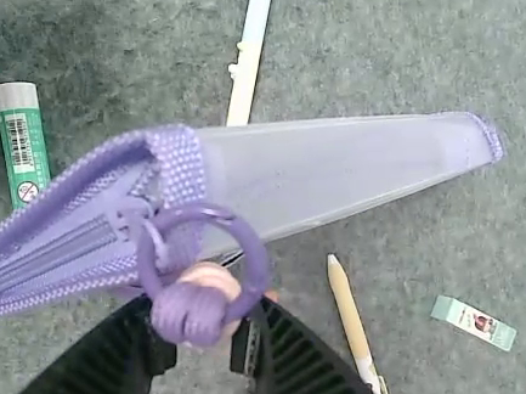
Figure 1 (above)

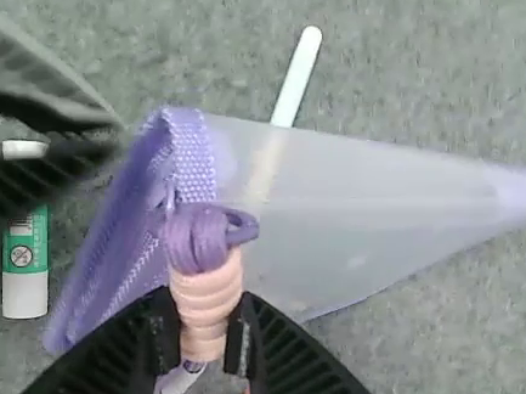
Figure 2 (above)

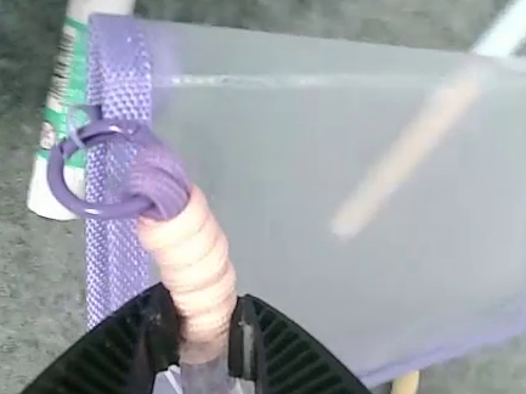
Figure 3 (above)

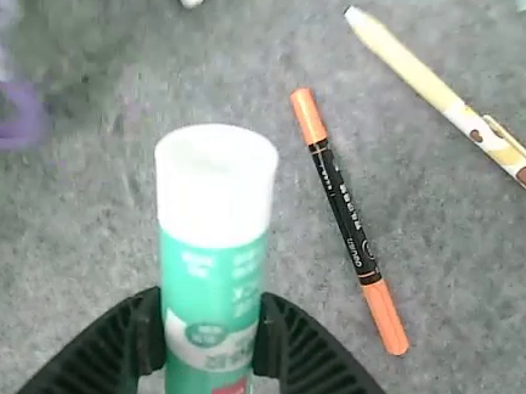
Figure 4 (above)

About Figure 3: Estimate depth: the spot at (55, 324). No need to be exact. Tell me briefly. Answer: Roughly 23 cm.
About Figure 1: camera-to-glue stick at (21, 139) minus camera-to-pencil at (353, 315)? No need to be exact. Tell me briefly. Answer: Just about -8 cm.
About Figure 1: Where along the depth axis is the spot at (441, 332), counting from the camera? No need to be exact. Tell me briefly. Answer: Estimated at 36 cm.
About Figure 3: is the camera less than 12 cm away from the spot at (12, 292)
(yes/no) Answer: No.
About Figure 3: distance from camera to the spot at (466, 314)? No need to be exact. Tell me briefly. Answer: It's about 25 cm away.
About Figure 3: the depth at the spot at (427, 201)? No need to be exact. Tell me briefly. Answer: It's about 23 cm away.
